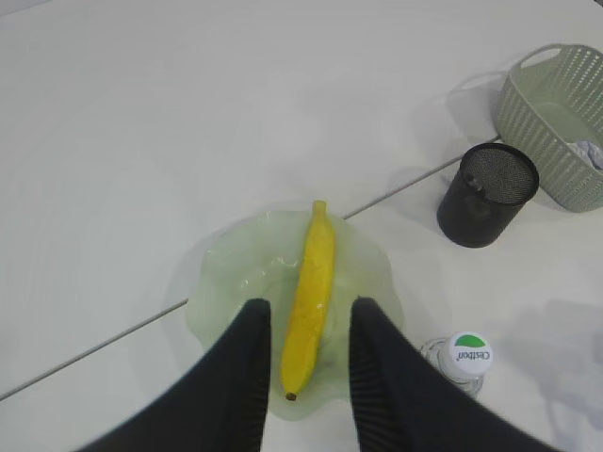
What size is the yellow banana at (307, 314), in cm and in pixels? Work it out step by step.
Actual size ≈ 18.7 cm
Edge pixels: (290, 400), (327, 219)
Size in pixels = √((327 − 290)² + (400 − 219)²) = 185 px
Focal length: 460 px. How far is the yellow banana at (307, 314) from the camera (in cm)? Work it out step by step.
Depth = focal length × actual size / size in pixels = 460 × 18.7 / 185 = 46.5 cm
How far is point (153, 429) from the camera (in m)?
0.066
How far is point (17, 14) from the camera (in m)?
0.783
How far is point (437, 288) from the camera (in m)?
0.543
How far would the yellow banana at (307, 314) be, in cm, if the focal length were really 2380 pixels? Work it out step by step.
Depth = focal length × actual size / size in pixels = 2380 × 18.7 / 185 = 240.6 cm
